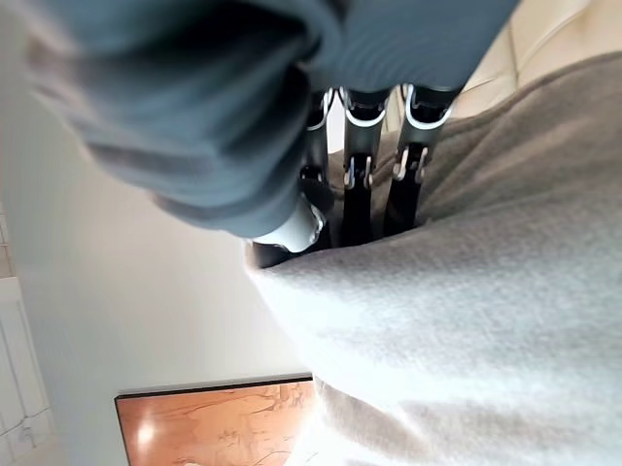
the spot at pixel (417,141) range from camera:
12 cm
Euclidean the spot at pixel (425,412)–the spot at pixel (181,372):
168 cm
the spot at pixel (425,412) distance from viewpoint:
13 cm
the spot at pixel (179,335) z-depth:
154 cm
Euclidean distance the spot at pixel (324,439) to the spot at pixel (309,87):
16 cm
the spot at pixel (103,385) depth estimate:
169 cm
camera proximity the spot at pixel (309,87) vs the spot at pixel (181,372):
the spot at pixel (309,87)
